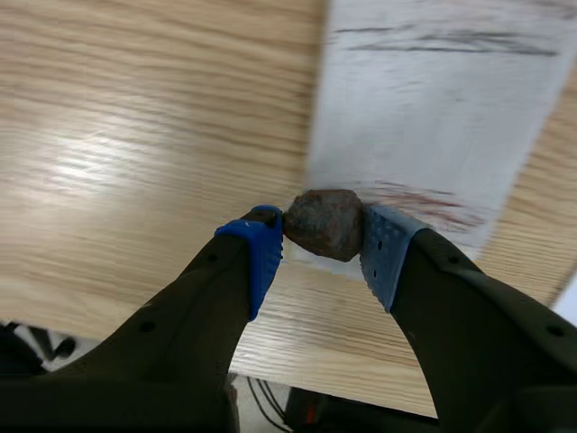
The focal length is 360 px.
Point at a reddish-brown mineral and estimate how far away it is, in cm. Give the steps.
Pixel: (323, 218)
Endpoints: (283, 225), (362, 225)
Size in the image = 362 - 283 = 79 px
Physical size ≈ 3.1 cm
Depth = focal length * physical size / size in the image = 360 * 3.1 / 79 = 14.1 cm
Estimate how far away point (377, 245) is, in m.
0.130
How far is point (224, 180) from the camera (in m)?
0.132
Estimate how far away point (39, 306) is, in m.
0.190
